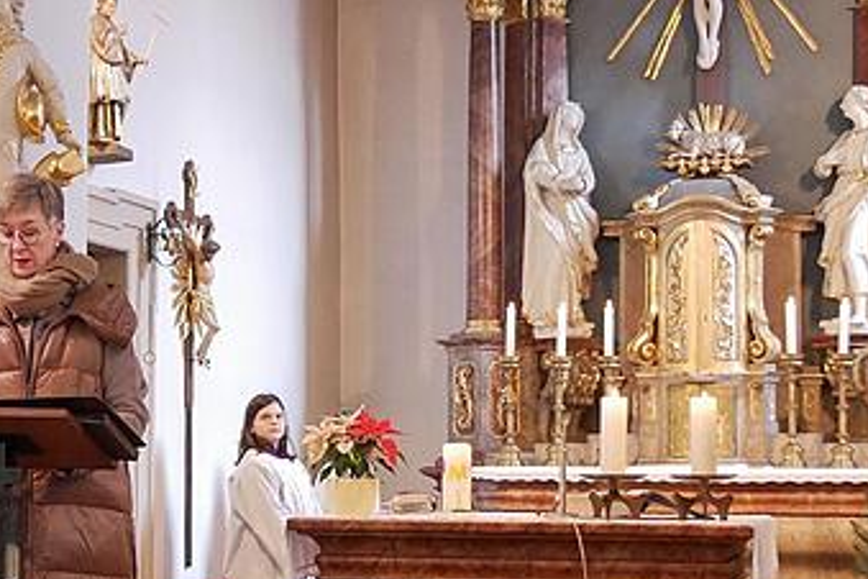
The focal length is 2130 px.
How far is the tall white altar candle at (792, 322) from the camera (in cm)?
1281.2
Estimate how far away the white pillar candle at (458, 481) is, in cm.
653.5
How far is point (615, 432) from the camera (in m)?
6.40
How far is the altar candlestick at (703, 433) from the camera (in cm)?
656.6
